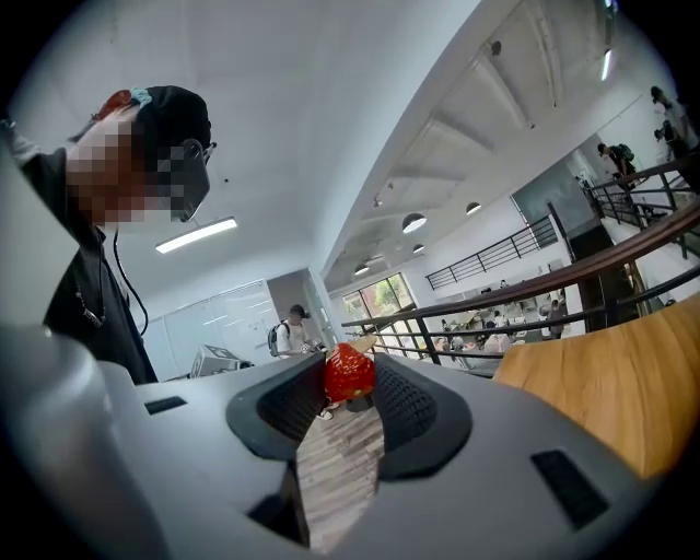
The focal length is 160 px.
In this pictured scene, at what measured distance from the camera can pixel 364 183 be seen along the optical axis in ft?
3.89

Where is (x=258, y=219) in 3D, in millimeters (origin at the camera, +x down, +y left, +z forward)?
(-1056, 1659, 2706)

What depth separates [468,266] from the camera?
5327 millimetres

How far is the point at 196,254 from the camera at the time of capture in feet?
7.51

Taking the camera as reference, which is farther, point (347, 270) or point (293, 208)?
point (347, 270)

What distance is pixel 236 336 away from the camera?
2.31 meters

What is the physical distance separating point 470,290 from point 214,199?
25.647 feet

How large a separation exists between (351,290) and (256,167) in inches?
203.15

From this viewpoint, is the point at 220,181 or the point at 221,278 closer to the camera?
the point at 220,181

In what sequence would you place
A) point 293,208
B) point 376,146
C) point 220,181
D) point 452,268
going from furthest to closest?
point 452,268, point 293,208, point 220,181, point 376,146

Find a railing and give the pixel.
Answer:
(526, 294)

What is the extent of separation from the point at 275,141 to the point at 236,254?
6.368 ft

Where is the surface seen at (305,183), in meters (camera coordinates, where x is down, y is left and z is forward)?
(-1.472, 0.694, 2.348)

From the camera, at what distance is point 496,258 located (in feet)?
14.19

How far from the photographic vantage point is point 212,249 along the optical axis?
2420 mm

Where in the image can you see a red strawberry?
[348, 373]

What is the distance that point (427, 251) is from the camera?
22.679ft

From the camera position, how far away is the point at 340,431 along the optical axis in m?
1.32

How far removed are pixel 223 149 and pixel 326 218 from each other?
63.58 inches
